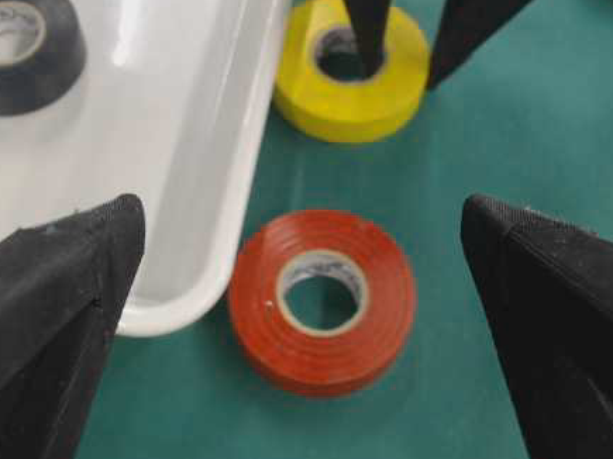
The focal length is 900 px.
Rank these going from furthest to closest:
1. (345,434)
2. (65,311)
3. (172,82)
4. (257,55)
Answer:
(172,82) > (257,55) > (345,434) > (65,311)

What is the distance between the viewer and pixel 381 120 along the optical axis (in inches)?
15.44

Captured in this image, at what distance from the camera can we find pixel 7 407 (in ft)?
0.430

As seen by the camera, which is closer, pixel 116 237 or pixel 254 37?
pixel 116 237

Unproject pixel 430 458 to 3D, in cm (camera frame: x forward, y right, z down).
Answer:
(34.4, 4.7, 8.6)

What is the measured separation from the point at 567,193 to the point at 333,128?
108mm

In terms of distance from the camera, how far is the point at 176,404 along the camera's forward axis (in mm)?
350

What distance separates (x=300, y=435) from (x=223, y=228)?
84 millimetres

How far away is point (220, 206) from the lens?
0.345m

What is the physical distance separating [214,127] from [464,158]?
11.4 centimetres

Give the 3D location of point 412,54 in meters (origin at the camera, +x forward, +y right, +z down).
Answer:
(0.407, 0.048, -0.080)

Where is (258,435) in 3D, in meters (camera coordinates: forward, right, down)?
(0.346, -0.018, 0.079)

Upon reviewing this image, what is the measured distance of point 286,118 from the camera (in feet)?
1.336

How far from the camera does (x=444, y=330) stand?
1.206ft

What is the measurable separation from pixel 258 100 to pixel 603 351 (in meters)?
0.275

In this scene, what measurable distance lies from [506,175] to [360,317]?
10.4 centimetres

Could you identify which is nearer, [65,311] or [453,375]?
[65,311]

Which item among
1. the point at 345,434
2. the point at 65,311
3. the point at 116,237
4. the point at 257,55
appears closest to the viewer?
the point at 65,311

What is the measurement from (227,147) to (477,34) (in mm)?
112

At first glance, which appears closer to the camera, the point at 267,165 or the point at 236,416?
the point at 236,416

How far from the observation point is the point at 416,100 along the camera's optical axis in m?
0.399

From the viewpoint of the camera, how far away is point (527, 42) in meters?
0.437

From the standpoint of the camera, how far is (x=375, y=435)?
347 millimetres
